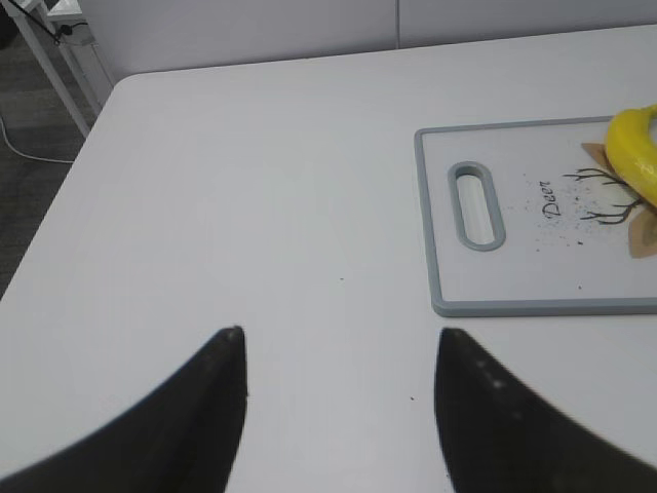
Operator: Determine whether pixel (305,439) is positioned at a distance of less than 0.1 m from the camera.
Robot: No.
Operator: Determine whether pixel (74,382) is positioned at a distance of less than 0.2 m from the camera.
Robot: No.
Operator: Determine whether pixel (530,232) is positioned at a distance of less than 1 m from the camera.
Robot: Yes.
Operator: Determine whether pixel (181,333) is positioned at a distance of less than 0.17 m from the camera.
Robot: No.
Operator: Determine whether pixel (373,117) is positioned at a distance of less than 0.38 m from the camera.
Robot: No.
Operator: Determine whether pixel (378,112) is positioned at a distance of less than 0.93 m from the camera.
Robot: Yes.
